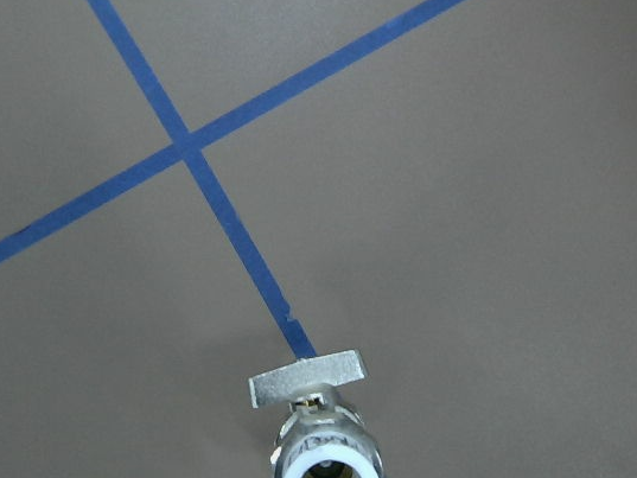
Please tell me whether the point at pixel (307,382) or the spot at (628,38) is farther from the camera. the spot at (628,38)
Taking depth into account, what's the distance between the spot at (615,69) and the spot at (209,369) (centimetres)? about 26.3 cm
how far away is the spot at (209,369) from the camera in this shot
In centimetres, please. about 27.3 cm
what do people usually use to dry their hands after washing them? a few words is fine a towel
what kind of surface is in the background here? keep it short a plain grey surface
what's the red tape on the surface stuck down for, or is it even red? it's not red, it's blue
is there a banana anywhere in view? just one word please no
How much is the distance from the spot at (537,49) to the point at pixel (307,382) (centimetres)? about 21.1 cm
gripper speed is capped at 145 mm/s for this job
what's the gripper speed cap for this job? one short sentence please the gripper speed is capped at 145 mm/s.
